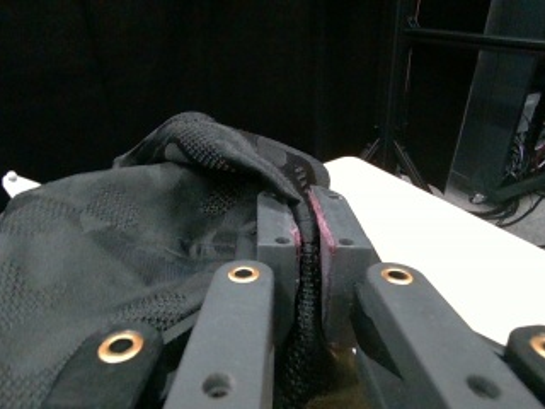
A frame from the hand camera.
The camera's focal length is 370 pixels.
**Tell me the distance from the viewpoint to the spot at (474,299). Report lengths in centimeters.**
40.2 cm.

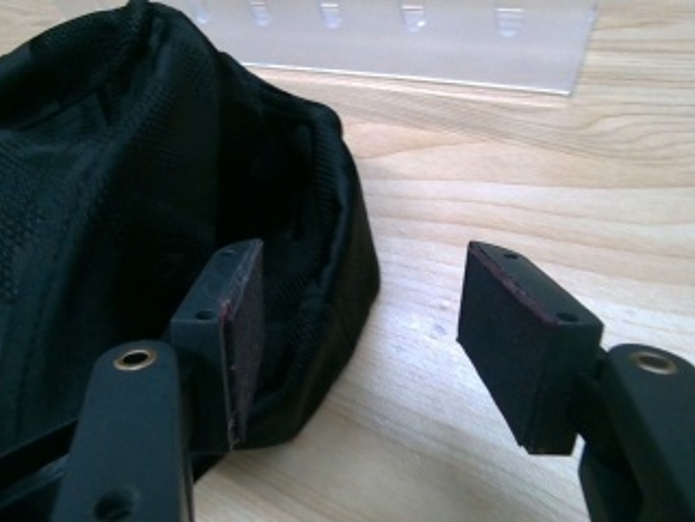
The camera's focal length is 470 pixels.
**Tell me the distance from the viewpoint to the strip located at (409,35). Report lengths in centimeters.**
22.2 cm.

